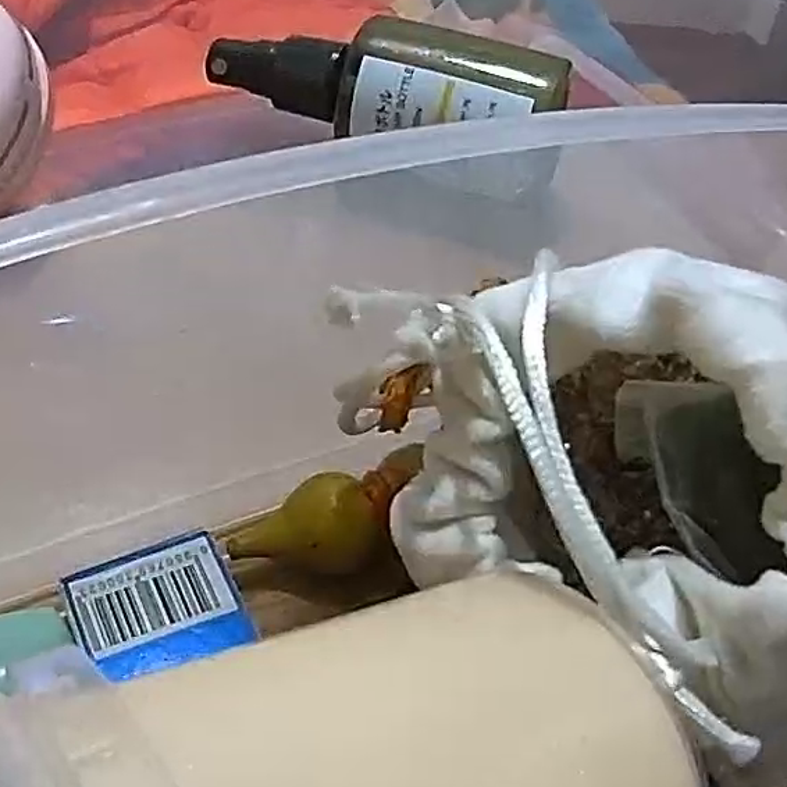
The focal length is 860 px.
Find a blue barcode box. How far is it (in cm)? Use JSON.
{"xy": [155, 605], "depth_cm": 13.3}
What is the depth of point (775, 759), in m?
0.094
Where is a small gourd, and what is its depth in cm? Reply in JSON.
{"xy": [321, 529], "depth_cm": 13.8}
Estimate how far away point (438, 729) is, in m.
0.074
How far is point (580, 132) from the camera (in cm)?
10.2
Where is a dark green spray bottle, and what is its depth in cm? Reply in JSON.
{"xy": [419, 84], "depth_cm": 17.7}
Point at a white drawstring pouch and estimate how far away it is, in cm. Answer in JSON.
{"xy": [711, 487], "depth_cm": 9.3}
